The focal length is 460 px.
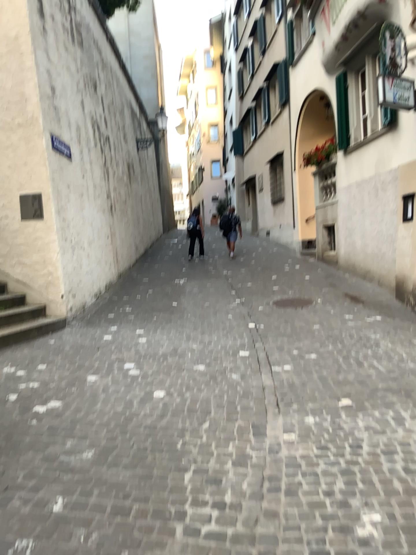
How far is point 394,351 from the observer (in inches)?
174

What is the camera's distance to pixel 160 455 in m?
2.66

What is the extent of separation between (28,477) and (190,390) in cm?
150

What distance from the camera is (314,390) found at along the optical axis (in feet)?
11.9

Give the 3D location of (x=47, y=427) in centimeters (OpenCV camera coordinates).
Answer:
(-105, 102, 303)

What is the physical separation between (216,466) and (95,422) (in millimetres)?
973

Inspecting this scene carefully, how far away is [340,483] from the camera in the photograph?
231cm

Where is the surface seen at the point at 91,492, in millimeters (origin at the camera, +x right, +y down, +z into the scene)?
(-580, 1102, 2301)

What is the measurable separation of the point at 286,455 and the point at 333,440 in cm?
34

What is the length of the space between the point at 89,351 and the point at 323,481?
3.02m

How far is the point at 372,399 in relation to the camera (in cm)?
334

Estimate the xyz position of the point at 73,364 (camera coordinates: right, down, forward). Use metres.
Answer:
(-1.25, 0.87, 4.31)

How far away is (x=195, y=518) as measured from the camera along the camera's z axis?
2.09 meters

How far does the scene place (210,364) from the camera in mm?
4379

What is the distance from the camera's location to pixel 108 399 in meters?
3.49

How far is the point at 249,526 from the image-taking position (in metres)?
2.02
